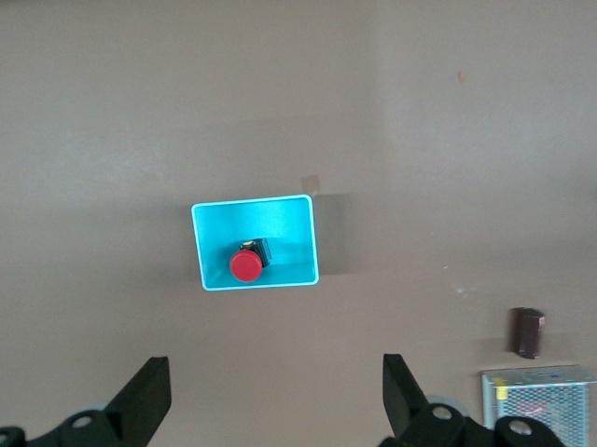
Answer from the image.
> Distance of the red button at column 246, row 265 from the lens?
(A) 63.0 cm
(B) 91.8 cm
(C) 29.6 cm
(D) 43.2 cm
D
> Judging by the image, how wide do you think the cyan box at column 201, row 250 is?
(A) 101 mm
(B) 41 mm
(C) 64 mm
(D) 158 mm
D
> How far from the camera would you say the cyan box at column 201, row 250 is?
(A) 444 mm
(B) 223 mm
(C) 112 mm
A
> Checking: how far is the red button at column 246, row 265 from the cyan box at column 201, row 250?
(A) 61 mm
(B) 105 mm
A
